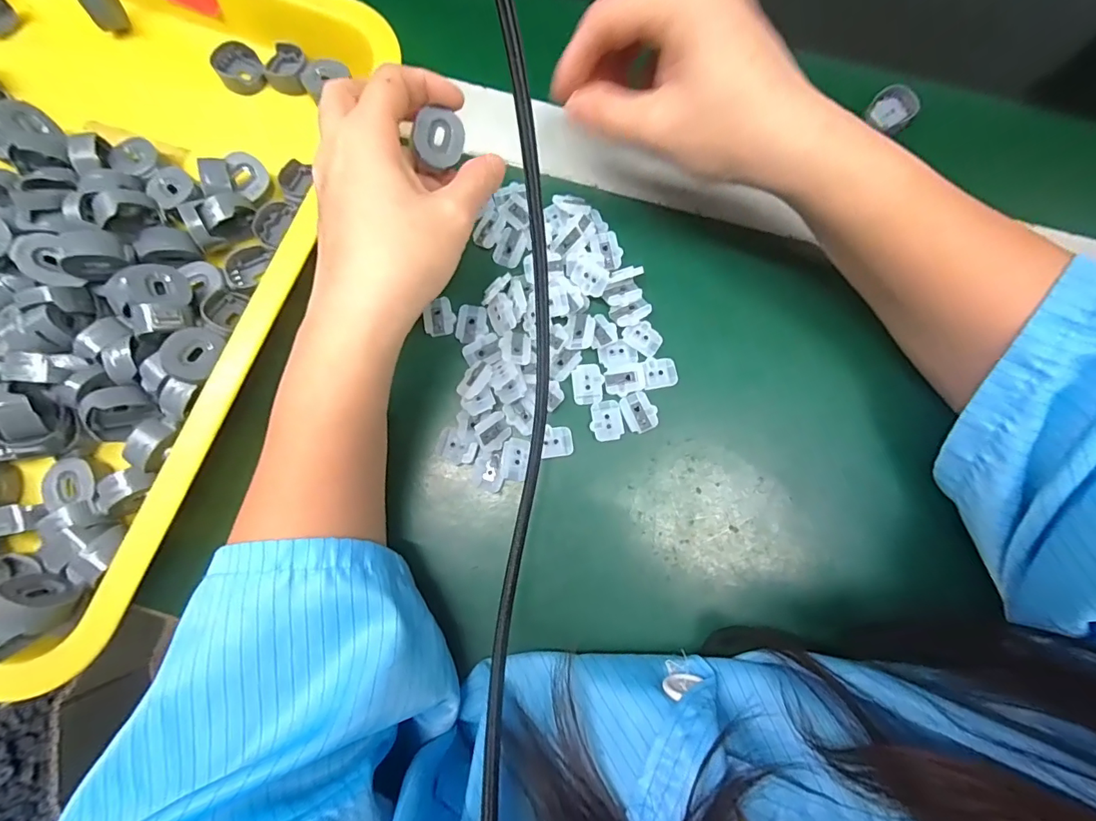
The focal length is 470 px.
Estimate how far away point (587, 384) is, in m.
0.251
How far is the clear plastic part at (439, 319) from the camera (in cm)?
25.9
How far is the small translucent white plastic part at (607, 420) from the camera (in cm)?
25.2
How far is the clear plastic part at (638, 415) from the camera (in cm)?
25.0
